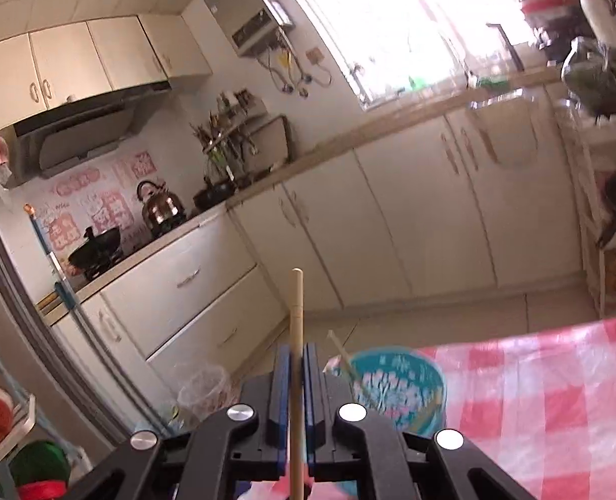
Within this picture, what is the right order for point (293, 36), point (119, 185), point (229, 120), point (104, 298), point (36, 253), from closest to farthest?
point (104, 298), point (36, 253), point (293, 36), point (119, 185), point (229, 120)

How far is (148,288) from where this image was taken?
1140 millimetres

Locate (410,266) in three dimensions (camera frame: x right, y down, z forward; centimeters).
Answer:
(41.4, 6.3, 120.3)

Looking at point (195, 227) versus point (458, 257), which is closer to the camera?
point (458, 257)

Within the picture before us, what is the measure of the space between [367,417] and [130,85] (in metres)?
1.86

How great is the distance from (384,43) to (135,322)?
1756mm

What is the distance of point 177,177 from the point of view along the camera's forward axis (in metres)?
1.93

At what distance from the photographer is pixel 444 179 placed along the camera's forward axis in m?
0.97

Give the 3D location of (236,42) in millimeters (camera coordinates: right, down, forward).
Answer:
(-393, -1205, 1449)

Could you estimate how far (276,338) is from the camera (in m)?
1.62

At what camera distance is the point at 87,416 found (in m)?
0.47

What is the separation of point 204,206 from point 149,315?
75.4cm

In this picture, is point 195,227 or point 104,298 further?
point 195,227

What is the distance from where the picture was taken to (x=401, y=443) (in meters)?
0.06

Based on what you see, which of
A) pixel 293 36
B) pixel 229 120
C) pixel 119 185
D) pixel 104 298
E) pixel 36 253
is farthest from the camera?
pixel 229 120

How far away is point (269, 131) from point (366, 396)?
1766 millimetres

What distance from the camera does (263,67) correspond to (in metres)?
1.61

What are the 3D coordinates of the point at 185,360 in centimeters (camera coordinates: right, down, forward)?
(-52.2, 46.6, 118.3)

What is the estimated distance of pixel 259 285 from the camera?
5.279ft

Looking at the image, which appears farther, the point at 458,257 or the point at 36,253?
the point at 36,253

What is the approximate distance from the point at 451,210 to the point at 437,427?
3.174 ft

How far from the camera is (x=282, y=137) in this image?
68.14 inches

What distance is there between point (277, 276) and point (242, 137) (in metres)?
0.93
